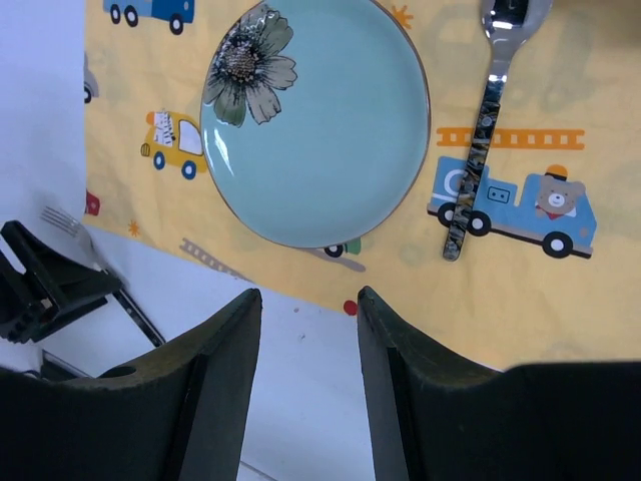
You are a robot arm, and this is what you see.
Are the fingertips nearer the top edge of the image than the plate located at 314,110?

No.

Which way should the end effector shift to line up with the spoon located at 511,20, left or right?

right

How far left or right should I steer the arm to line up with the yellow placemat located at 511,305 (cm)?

Roughly 14.7 centimetres to the right for the yellow placemat located at 511,305.

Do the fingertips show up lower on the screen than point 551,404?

No.

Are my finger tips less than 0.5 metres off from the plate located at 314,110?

Yes.

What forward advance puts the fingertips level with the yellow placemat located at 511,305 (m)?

Roughly 0.072 metres.

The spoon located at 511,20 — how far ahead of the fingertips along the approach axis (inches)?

7.5 inches.

